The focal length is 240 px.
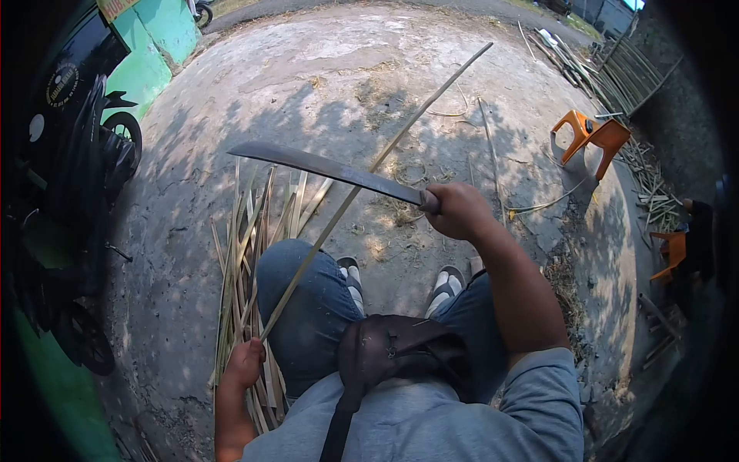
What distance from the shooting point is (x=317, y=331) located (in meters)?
0.363

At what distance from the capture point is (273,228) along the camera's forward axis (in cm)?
80.8

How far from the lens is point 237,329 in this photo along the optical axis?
64.5 cm

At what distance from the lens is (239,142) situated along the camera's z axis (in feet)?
3.062

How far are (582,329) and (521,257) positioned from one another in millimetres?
936

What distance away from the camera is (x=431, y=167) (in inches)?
35.55

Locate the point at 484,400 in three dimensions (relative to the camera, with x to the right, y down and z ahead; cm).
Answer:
(20.6, 29.8, 31.4)

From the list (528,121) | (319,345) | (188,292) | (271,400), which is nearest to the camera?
(319,345)

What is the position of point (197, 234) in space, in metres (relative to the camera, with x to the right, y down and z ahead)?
(-0.711, -0.005, 0.778)

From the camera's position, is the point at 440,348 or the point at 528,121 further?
the point at 528,121

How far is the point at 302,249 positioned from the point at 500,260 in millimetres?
315

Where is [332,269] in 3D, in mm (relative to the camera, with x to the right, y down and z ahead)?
(-69, 60, 417)

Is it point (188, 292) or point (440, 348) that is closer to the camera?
point (440, 348)

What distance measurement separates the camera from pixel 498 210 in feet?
2.800

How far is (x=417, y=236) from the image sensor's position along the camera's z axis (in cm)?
82.5

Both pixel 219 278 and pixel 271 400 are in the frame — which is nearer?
pixel 271 400

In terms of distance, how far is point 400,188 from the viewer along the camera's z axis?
1.136ft

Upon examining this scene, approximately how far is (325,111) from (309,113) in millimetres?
78

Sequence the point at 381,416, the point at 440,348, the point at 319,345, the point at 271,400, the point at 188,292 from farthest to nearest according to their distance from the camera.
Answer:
the point at 188,292 > the point at 271,400 > the point at 319,345 > the point at 440,348 > the point at 381,416

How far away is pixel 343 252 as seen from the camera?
2.598ft

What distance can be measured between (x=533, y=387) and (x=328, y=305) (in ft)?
1.132

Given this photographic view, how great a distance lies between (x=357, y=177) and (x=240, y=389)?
1.349ft

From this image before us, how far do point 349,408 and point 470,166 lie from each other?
3.099 ft
